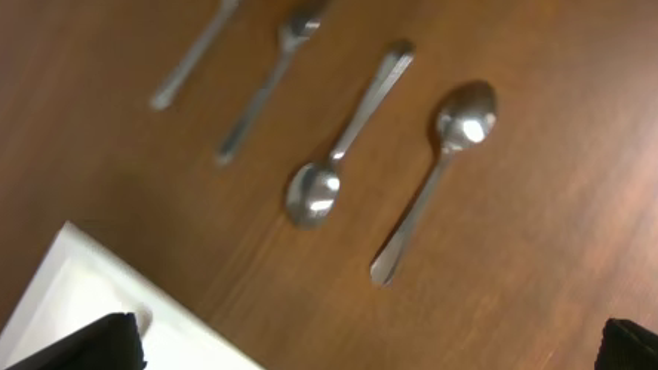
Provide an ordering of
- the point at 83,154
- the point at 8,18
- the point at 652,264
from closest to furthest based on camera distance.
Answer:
the point at 652,264 → the point at 83,154 → the point at 8,18

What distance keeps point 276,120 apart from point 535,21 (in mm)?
240

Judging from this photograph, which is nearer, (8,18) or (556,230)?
(556,230)

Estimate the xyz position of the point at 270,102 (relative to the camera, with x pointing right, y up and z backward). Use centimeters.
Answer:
(-5.3, 7.5, -44.1)

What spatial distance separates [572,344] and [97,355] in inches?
14.78

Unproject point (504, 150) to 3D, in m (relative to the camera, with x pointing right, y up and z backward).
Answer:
(0.145, 0.029, -0.386)

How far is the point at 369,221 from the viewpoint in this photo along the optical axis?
0.413m

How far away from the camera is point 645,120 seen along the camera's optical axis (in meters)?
0.358

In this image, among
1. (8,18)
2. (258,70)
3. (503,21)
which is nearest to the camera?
(503,21)

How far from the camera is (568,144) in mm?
373

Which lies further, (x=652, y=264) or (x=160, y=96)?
(x=160, y=96)

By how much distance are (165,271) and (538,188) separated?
34.0cm

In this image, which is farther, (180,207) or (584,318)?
(180,207)

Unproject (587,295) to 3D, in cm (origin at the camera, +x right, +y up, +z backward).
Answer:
(20.3, -8.7, -36.5)

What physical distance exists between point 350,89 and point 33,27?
35.0cm

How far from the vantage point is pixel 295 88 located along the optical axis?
17.16 inches

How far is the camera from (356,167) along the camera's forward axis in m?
0.418

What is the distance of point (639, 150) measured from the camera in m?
0.359

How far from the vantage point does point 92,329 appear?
87 millimetres

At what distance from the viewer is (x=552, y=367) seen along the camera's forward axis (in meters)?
0.370

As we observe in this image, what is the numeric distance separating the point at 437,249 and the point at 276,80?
0.208 metres

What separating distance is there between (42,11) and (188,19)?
0.171 metres

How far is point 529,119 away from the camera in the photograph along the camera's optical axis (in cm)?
38.1
